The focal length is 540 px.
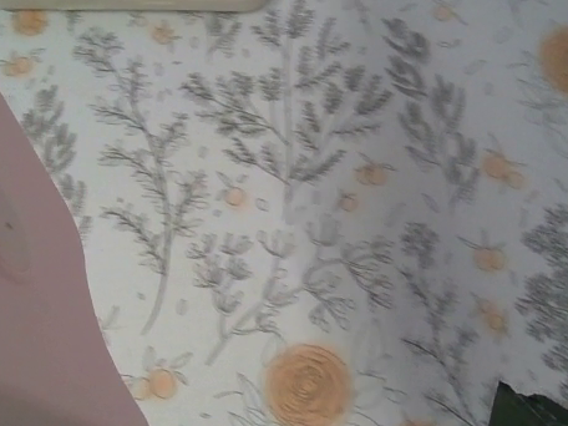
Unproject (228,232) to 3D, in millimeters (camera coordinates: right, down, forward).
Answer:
(-27, 9, 256)

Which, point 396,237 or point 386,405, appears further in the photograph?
point 396,237

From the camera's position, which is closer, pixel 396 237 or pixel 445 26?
pixel 396 237

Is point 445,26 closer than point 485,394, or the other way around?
point 485,394

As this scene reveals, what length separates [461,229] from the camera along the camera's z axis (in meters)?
0.260

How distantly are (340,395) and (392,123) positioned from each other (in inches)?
5.32

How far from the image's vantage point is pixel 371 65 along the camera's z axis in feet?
0.923

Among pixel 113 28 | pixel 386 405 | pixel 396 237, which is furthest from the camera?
pixel 113 28

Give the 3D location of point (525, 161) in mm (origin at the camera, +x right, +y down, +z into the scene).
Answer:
(121, -26, 270)

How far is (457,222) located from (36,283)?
20.8cm

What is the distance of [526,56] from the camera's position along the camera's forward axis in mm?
285

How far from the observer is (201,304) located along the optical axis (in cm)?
24.7

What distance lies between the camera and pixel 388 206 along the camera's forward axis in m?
0.262

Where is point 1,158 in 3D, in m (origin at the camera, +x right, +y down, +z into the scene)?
(-0.055, -0.010, 0.103)

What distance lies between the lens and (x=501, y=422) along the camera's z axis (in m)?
0.091

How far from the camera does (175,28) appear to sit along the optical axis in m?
0.284

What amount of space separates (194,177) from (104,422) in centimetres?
18.1

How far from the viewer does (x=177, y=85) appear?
276mm

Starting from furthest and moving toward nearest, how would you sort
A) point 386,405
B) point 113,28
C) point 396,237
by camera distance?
1. point 113,28
2. point 396,237
3. point 386,405

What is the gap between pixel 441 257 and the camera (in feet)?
0.839

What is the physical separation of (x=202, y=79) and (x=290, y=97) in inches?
1.82

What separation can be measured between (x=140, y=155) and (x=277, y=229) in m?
0.077

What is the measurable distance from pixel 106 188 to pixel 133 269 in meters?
0.043
